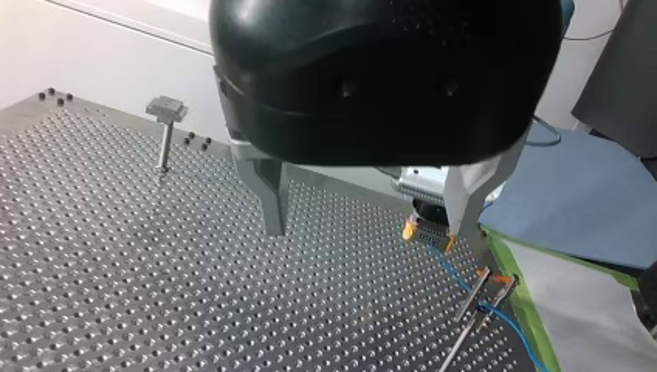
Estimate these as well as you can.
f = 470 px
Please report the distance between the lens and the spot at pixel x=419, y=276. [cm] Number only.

68.3

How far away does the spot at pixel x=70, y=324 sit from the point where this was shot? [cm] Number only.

42.7

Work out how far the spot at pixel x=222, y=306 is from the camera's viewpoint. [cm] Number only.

50.8

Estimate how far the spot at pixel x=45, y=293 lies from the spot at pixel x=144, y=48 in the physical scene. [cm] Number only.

92.1

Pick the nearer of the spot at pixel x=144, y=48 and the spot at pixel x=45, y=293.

spot at pixel x=45, y=293

